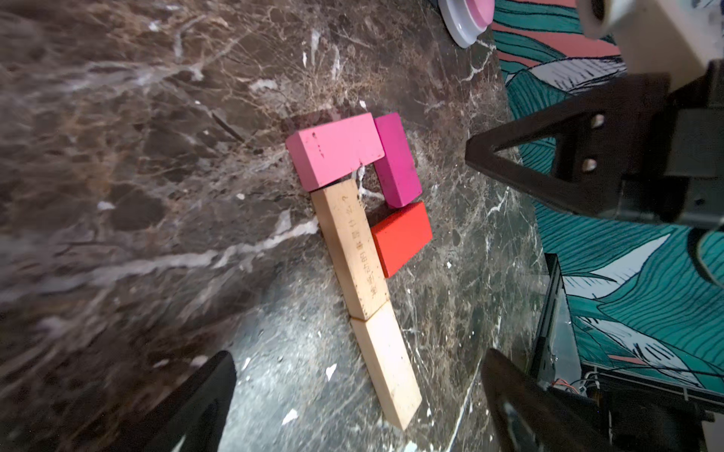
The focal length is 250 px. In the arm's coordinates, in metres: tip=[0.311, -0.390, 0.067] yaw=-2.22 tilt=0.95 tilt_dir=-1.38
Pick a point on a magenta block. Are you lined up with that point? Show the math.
Magenta block: pixel (395, 159)
Spot straight below the gripper: (290, 337)
Gap right in the image ≈ 0.065 m
Gap up in the image ≈ 0.103 m
Image right, in the arm's axes = (cos(yaw), sin(yaw)) = (cos(-2.22), sin(-2.22)) = (-0.605, -0.797)
Image up, in the arm's axes = (-sin(yaw), cos(yaw)) = (0.797, -0.605)
Move = gap right * image right + gap up * image up = 0.065 * (-0.605, -0.797) + 0.103 * (0.797, -0.605) = (0.043, -0.114) m
New position = tip + move = (0.311, -0.390) + (0.043, -0.114) = (0.354, -0.504) m
Length of the move = sqrt(0.043^2 + (-0.114)^2) = 0.122 m
Lined up (within 0.02 m)? 0.122 >= 0.02, so no
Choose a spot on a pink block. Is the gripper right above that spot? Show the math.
Pink block: pixel (335, 150)
Spot straight below the gripper: (290, 337)
Gap right in the image ≈ 0.012 m
Gap up in the image ≈ 0.093 m
Image right, in the arm's axes = (cos(yaw), sin(yaw)) = (cos(-2.22), sin(-2.22)) = (-0.605, -0.797)
Image up, in the arm's axes = (-sin(yaw), cos(yaw)) = (0.797, -0.605)
Move = gap right * image right + gap up * image up = 0.012 * (-0.605, -0.797) + 0.093 * (0.797, -0.605) = (0.067, -0.066) m
New position = tip + move = (0.311, -0.390) + (0.067, -0.066) = (0.378, -0.456) m
Length of the move = sqrt(0.067^2 + (-0.066)^2) = 0.094 m
Lined up (within 0.02 m)? 0.094 >= 0.02, so no
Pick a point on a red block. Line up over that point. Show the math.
Red block: pixel (401, 238)
Spot straight below the gripper: (290, 337)
Gap right in the image ≈ 0.071 m
Gap up in the image ≈ 0.052 m
Image right, in the arm's axes = (cos(yaw), sin(yaw)) = (cos(-2.22), sin(-2.22)) = (-0.605, -0.797)
Image up, in the arm's axes = (-sin(yaw), cos(yaw)) = (0.797, -0.605)
Move = gap right * image right + gap up * image up = 0.071 * (-0.605, -0.797) + 0.052 * (0.797, -0.605) = (-0.002, -0.088) m
New position = tip + move = (0.311, -0.390) + (-0.002, -0.088) = (0.309, -0.478) m
Length of the move = sqrt((-0.002)^2 + (-0.088)^2) = 0.088 m
Lined up before the move (within 0.02 m)? 0.088 >= 0.02, so no
